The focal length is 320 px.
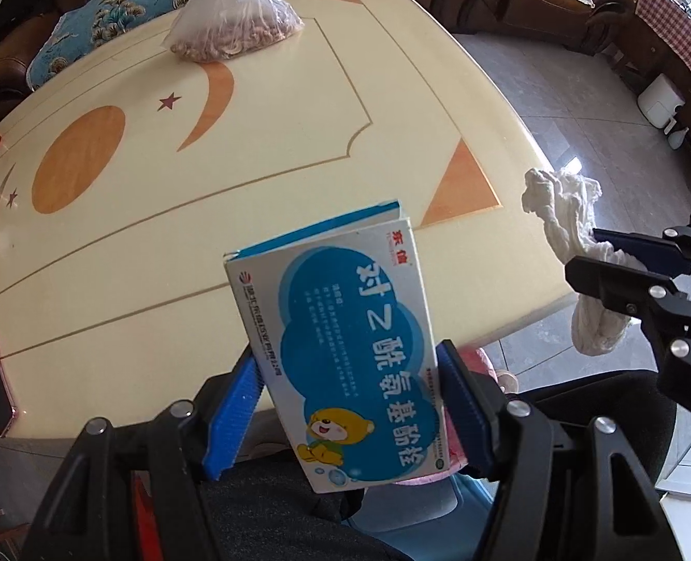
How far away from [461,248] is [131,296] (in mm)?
337

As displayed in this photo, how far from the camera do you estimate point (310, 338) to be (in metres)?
0.099

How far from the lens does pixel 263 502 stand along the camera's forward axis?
28.7cm

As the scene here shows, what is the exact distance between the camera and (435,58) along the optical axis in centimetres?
37.6

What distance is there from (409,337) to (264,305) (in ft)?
0.153

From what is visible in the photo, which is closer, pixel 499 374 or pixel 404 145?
pixel 404 145

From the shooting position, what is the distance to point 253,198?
0.304m

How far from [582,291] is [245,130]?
358mm

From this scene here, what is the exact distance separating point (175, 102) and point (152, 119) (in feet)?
0.132

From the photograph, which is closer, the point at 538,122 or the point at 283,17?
the point at 283,17

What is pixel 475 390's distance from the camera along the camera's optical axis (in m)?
0.083

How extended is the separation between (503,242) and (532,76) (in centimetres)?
131.1

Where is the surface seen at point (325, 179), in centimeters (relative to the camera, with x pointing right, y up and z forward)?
(-2.0, 10.2, 31.1)

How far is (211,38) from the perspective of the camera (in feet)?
1.088

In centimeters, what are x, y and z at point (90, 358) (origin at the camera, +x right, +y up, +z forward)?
(-27.5, -8.7, 25.4)

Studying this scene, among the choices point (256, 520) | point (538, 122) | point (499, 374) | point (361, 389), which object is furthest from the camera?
point (538, 122)

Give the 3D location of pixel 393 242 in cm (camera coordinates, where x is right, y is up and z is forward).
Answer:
(1.4, 1.1, 9.2)

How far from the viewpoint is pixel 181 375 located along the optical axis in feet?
0.843

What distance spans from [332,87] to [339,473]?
399 millimetres

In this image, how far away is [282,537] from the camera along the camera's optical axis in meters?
0.247

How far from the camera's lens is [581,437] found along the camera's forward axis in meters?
0.062

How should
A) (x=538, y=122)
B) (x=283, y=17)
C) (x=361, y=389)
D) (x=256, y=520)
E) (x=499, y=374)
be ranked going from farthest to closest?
(x=538, y=122)
(x=499, y=374)
(x=283, y=17)
(x=256, y=520)
(x=361, y=389)

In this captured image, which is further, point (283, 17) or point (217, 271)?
point (283, 17)
